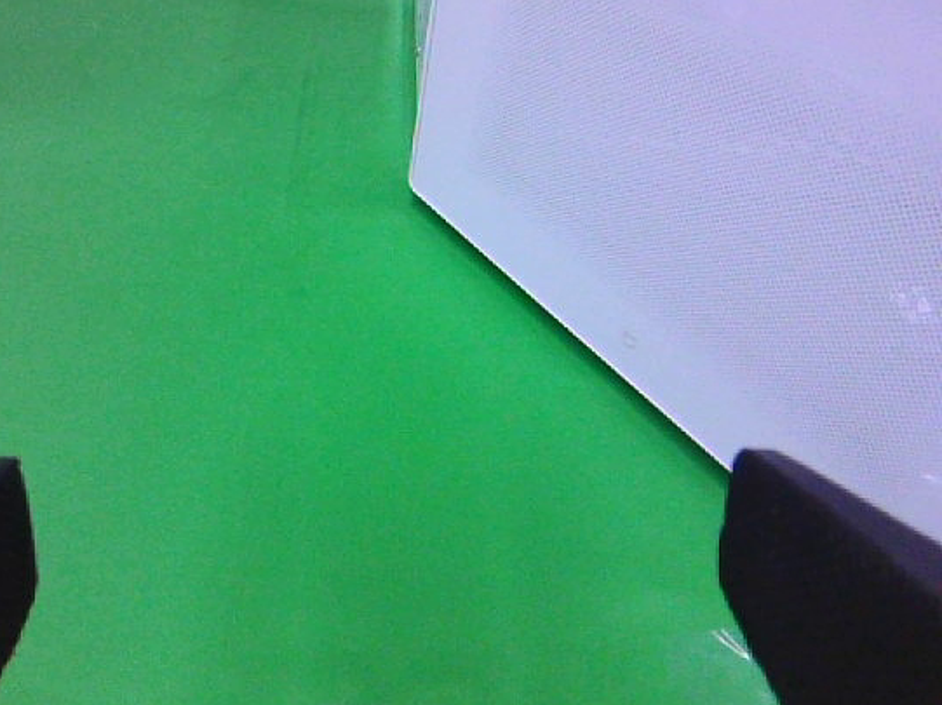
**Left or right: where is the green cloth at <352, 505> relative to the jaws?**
Left

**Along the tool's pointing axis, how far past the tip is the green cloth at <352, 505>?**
Around 0.242 m

